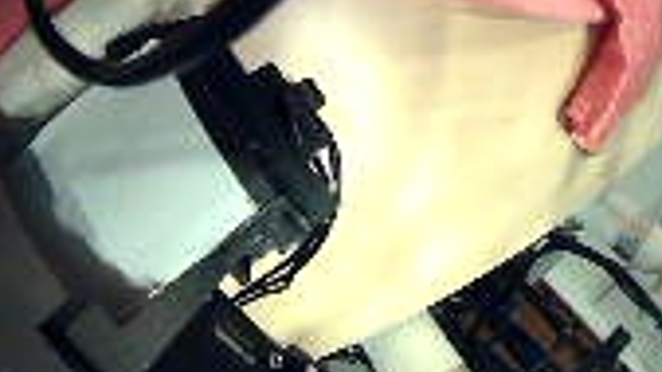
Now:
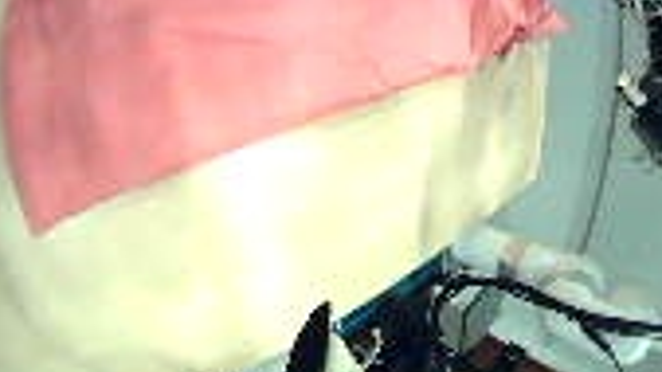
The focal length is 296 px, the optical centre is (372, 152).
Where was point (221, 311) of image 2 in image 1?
[373, 287]
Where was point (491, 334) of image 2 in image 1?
[543, 280]
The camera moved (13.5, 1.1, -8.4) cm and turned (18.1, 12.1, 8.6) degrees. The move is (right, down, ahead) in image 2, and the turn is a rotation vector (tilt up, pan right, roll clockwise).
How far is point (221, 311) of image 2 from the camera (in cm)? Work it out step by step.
In image 1: (373, 287)
Lens distortion: too large to triangulate
Estimated depth ≈ 26.2 cm
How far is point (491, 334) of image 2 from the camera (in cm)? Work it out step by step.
In image 1: (543, 280)
Lens distortion: too large to triangulate
Estimated depth ≈ 151.1 cm
